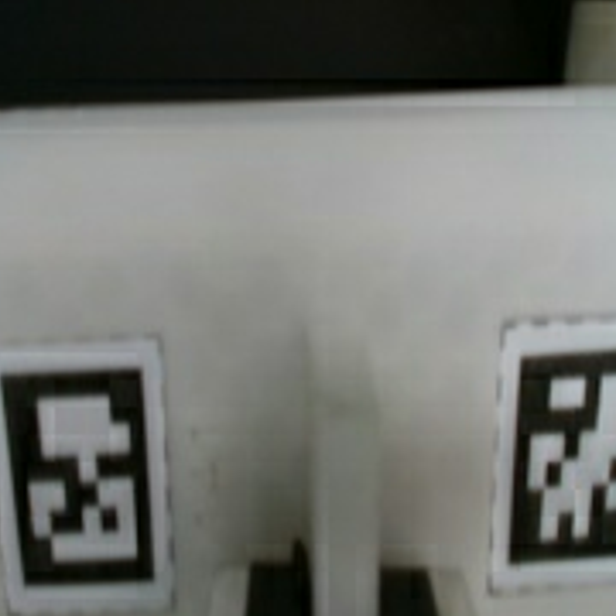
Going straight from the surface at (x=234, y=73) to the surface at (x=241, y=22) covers 0.007 meters.
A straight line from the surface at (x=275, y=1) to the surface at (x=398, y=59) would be 0.031 meters long.
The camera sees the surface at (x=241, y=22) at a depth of 0.132 meters.
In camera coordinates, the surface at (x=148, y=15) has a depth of 0.132 meters.
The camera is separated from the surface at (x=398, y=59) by 0.132 meters.
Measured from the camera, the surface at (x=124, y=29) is 0.132 meters away.
